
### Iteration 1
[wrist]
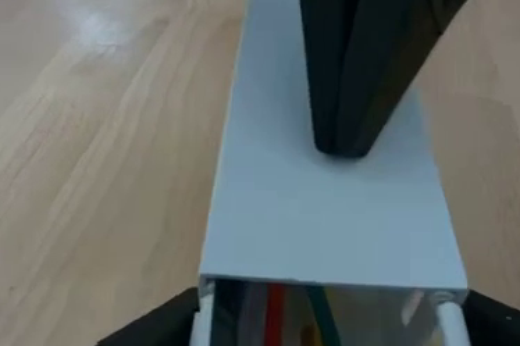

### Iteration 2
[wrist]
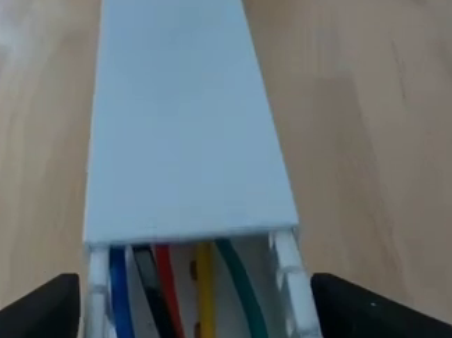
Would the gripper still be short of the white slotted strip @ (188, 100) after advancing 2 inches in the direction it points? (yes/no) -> No.
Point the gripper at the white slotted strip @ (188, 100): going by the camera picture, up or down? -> up
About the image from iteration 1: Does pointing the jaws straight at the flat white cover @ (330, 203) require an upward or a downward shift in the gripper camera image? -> up
